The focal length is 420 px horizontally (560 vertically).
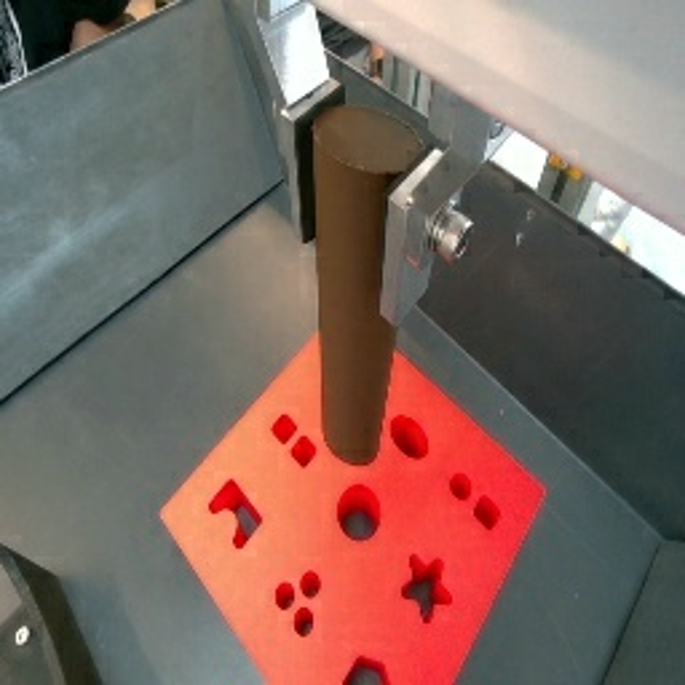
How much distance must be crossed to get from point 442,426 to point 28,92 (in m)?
0.516

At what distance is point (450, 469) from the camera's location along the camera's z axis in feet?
1.164

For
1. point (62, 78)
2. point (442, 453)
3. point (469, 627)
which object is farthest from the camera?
point (62, 78)

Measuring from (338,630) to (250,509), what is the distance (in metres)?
0.110

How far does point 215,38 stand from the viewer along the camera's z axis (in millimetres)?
555

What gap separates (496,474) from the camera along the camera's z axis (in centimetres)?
35.2

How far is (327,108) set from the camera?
0.437ft

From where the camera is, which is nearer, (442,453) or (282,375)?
(442,453)

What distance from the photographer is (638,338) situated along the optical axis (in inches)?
13.34

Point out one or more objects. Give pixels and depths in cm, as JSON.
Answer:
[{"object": "peg", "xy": [357, 322], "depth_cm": 16.0}]

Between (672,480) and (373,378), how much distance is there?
33.0cm

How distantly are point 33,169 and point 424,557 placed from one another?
50.2cm

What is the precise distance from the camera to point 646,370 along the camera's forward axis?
34.2cm

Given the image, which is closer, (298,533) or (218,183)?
(298,533)

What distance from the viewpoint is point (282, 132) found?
0.131 metres

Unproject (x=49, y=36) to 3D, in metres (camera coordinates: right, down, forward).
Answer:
(-0.555, -0.447, 0.805)

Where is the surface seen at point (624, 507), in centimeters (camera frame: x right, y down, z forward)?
(27.3, 11.6, 38.9)

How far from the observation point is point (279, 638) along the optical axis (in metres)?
0.298
